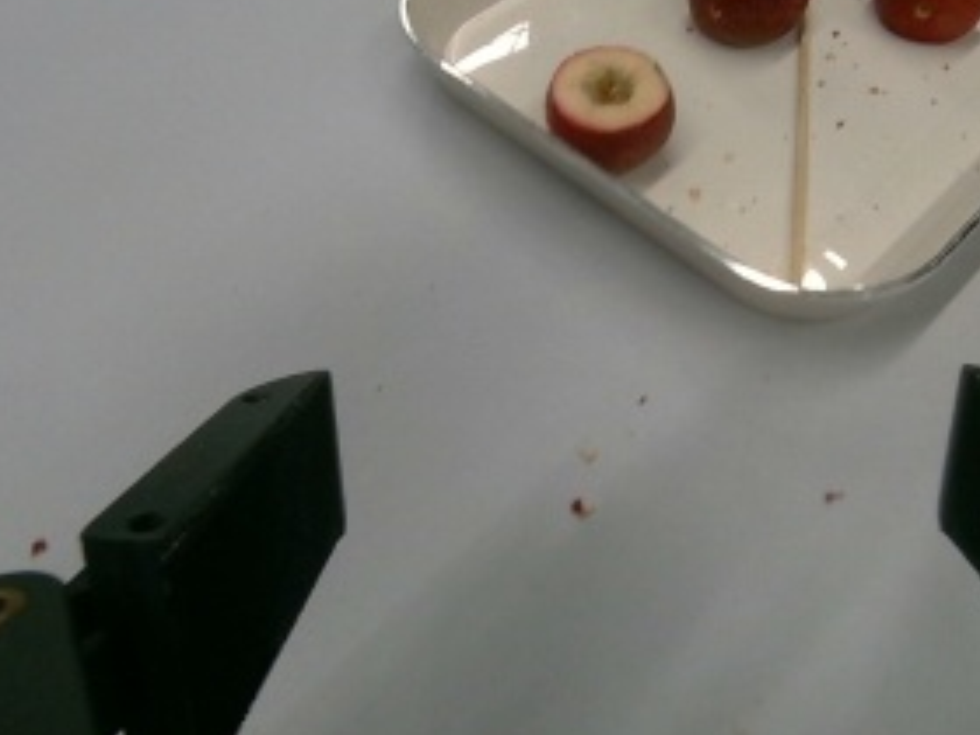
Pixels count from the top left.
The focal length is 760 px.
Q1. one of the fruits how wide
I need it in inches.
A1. 1.2 inches

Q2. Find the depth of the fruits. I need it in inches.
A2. 6.6 inches

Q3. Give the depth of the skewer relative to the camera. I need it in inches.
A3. 7.2 inches

